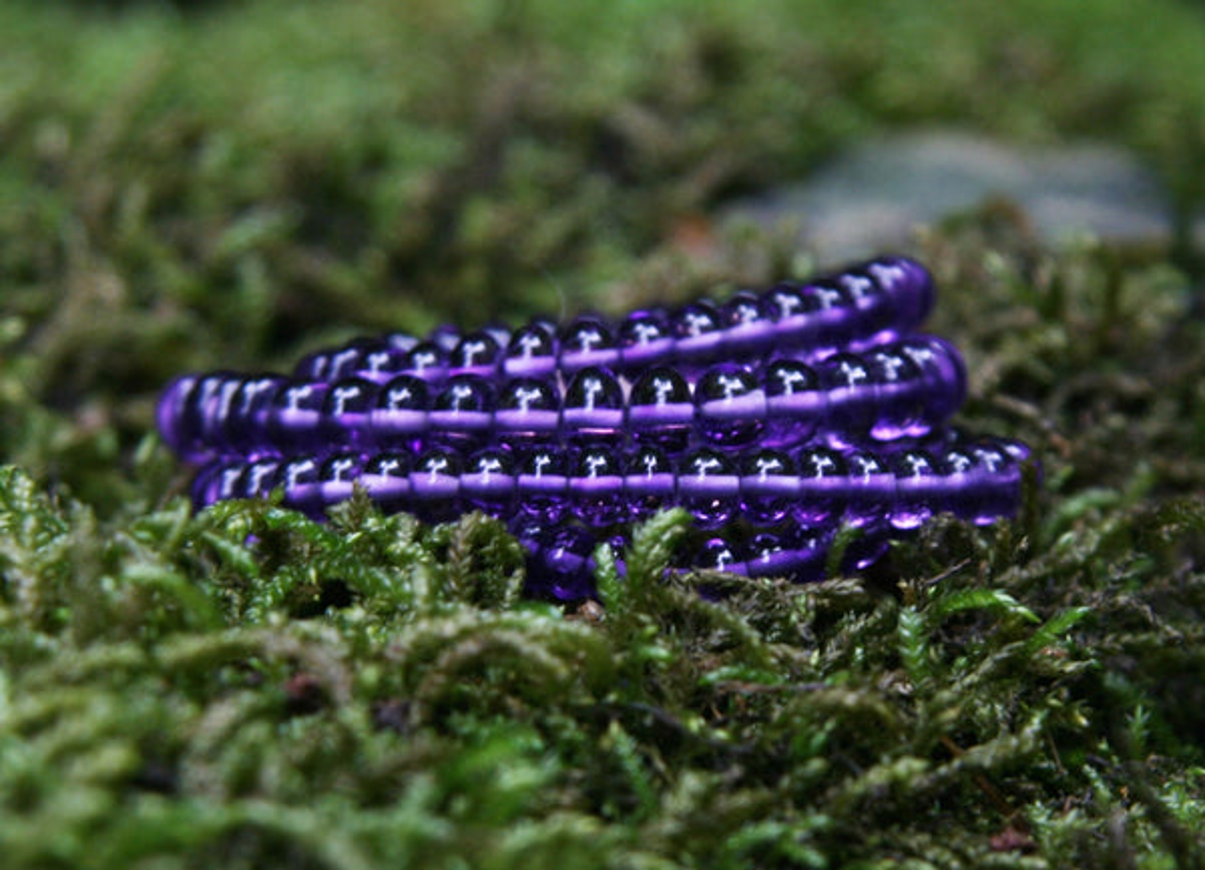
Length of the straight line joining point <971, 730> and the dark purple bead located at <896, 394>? About 2.4 cm
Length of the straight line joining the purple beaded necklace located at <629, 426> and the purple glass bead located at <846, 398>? About 1.6 cm
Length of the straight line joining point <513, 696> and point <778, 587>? About 2.0 cm
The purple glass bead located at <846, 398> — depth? About 11.3 cm
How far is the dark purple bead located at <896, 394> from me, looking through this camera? About 11.3 cm
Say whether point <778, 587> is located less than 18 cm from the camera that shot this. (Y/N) Y
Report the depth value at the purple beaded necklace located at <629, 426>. About 11.2 cm
